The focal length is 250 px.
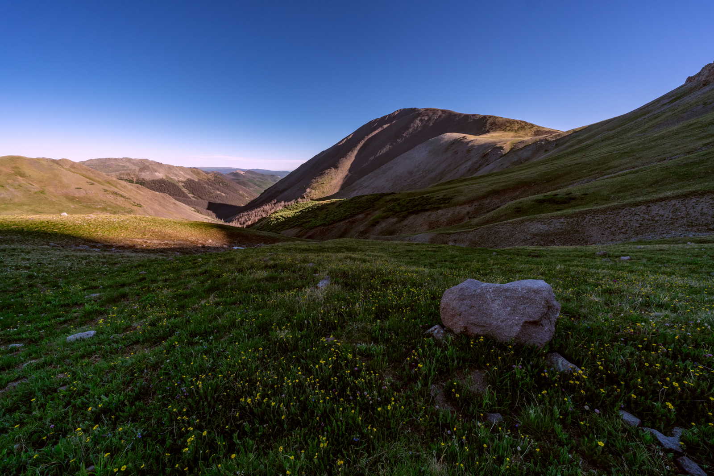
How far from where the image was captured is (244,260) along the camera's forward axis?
16406mm

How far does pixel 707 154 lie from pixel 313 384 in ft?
254

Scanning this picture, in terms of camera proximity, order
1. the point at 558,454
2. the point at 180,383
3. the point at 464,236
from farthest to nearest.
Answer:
the point at 464,236 > the point at 180,383 > the point at 558,454

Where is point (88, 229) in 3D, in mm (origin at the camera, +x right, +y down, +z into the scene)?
(-33128, -1046, 30469)

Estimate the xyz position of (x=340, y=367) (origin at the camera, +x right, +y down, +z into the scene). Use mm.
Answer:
(-340, 2627, 5012)

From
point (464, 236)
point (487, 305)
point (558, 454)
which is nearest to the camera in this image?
point (558, 454)

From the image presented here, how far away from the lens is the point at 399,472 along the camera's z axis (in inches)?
122

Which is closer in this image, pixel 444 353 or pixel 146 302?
pixel 444 353

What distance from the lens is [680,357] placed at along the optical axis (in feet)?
15.2

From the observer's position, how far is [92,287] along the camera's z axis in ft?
42.4

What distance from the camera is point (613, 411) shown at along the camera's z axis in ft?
12.2

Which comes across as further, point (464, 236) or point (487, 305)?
point (464, 236)

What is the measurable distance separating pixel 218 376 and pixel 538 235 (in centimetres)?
4649

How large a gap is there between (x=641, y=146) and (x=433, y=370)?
3859 inches

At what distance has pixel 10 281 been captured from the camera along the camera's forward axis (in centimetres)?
1342

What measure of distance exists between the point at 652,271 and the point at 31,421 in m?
24.6

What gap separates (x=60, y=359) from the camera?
6.30 meters

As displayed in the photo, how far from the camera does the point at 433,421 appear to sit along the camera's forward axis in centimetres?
380

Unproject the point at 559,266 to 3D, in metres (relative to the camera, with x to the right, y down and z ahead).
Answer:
(11.75, 1.63, 14.30)

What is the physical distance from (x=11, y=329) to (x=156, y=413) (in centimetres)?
965

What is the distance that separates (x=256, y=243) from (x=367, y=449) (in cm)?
4449

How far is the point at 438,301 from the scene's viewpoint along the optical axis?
7.67m
